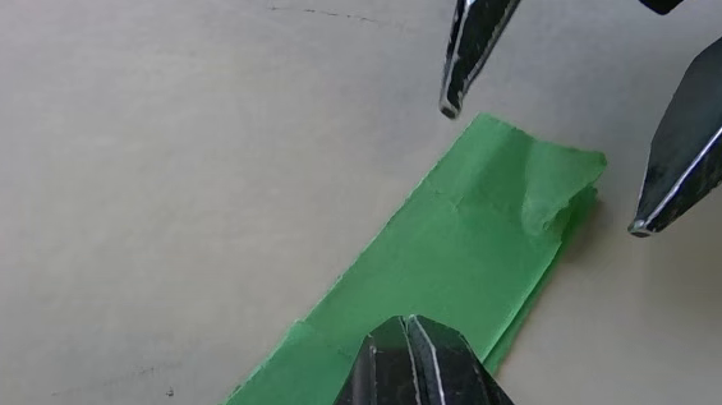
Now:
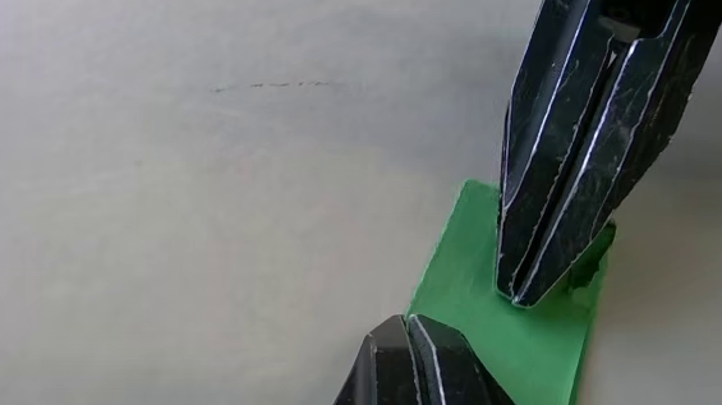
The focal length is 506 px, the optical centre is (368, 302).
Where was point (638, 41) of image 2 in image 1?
moved
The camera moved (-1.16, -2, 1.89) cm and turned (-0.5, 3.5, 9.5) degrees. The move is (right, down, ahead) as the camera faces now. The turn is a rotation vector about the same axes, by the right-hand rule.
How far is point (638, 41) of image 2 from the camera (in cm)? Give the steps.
Match in image 1: it moved, so can't triangulate
Depth by eye ≈ 9.1 cm
